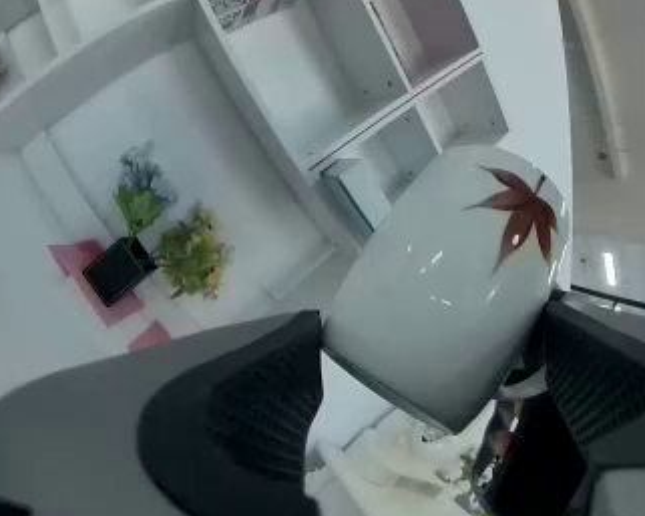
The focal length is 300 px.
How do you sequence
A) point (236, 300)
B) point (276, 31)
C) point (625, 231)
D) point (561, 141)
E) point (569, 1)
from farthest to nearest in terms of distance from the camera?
1. point (625, 231)
2. point (569, 1)
3. point (561, 141)
4. point (236, 300)
5. point (276, 31)

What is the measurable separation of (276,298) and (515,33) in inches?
60.24

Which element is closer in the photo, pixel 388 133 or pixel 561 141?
pixel 388 133

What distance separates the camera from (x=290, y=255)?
3.035 ft

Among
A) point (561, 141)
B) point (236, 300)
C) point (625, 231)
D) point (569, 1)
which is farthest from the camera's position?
point (625, 231)

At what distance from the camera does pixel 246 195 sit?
2.729 feet

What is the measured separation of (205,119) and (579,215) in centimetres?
696.3

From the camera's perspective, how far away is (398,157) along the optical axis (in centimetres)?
88.8

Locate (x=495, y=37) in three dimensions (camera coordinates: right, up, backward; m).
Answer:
(0.705, 0.950, -0.929)

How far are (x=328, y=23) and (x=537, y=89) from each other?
1.191 metres

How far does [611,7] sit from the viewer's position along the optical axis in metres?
1.980

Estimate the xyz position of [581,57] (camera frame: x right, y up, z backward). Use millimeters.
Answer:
(3960, 3042, -2860)

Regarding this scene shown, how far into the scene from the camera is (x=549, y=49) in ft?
3.522

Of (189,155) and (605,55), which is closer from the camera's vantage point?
(189,155)

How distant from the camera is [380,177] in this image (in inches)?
36.45

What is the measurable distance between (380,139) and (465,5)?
495mm

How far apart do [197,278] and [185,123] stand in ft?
1.222

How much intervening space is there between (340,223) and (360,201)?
9.9 centimetres

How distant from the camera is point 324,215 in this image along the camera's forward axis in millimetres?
790

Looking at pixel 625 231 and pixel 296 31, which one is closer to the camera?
pixel 296 31

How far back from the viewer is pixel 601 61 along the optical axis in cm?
270.9

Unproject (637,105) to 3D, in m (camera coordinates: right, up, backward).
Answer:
(4.976, 2.198, -2.689)

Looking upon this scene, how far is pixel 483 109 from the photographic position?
0.803 m
